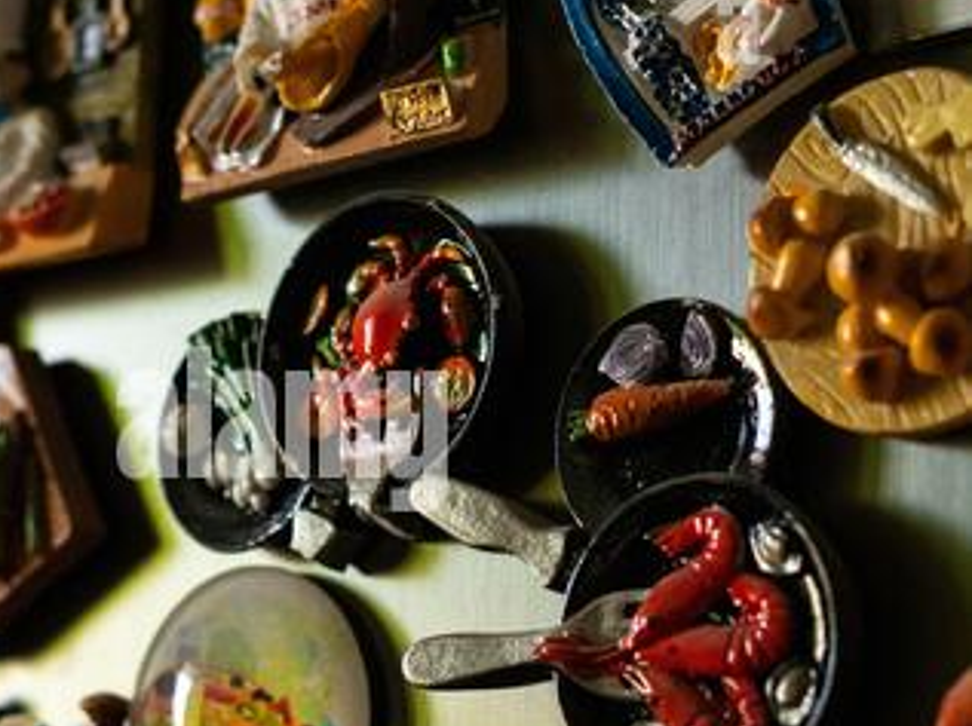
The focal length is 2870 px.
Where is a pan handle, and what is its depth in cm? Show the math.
Pixel: (495, 525)
Edge pixels: (412, 485), (568, 559)
Size in the image = sqrt((568 - 412)^2 + (559 - 485)^2) = 173 px
Actual size: about 2.3 cm
Distance = focal length * actual size / size in the image = 2870 * 2.3 / 173 = 38.2 cm
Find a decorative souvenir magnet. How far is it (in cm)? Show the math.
Pixel: (679, 641)
Edge pixels: (409, 681), (838, 592)
Size in the image = sqrt((838 - 409)^2 + (681 - 592)^2) = 438 px
Actual size: about 5.5 cm
Distance = focal length * actual size / size in the image = 2870 * 5.5 / 438 = 36.0 cm
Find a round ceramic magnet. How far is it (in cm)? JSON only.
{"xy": [249, 724], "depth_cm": 41.4}
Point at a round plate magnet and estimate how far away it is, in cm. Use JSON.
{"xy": [774, 684], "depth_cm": 34.8}
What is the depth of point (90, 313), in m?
0.462
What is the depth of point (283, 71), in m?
0.406
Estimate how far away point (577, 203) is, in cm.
39.2
